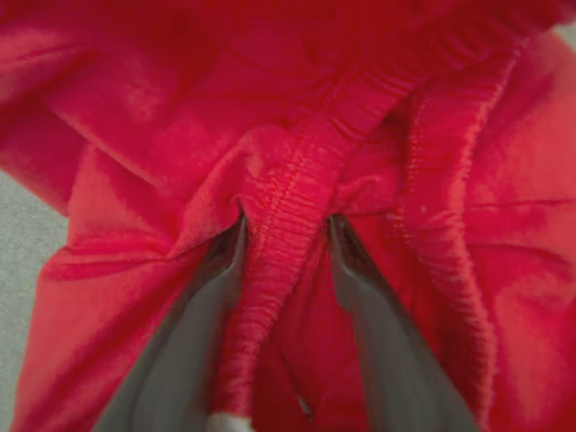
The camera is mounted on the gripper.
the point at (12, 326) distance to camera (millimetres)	116
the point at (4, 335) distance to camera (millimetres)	116
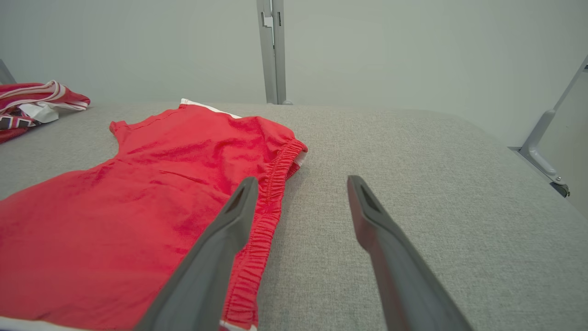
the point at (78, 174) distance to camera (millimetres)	235
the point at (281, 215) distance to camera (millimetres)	214
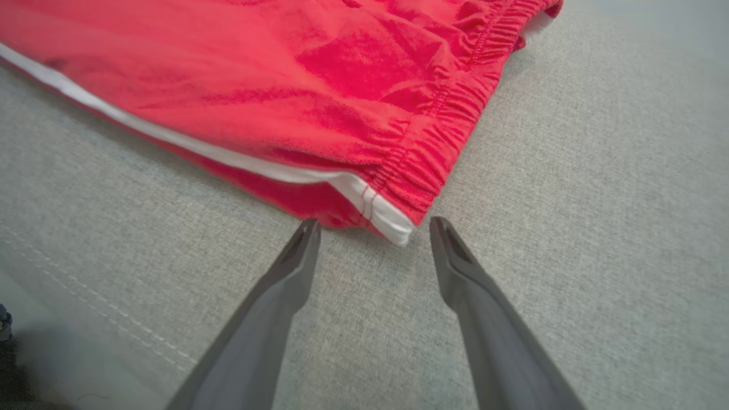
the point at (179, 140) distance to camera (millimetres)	109
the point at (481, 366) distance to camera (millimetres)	65
